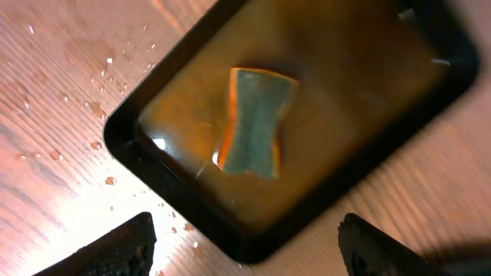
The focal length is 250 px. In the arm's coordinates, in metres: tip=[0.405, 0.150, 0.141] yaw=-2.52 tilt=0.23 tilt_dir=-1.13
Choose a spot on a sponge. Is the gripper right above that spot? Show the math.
Sponge: pixel (261, 91)
Where the gripper would land: (240, 146)
Error right in the picture ≈ 0.017 m
Error up in the picture ≈ 0.046 m
Picture right, in the arm's axes = (cos(yaw), sin(yaw)) = (cos(-2.52), sin(-2.52)) = (-0.813, -0.582)
Picture up, in the arm's axes = (-sin(yaw), cos(yaw)) = (0.582, -0.813)
Move = error right · picture right + error up · picture up = 0.017 · (-0.813, -0.582) + 0.046 · (0.582, -0.813) = (0.013, -0.047) m
New position = tip + move = (0.405, 0.150) + (0.013, -0.047) = (0.418, 0.103) m
Distance to move = √(0.013² + (-0.047)²) = 0.049 m
Lined up (within 0.02 m)? 0.049 ≥ 0.02, so no
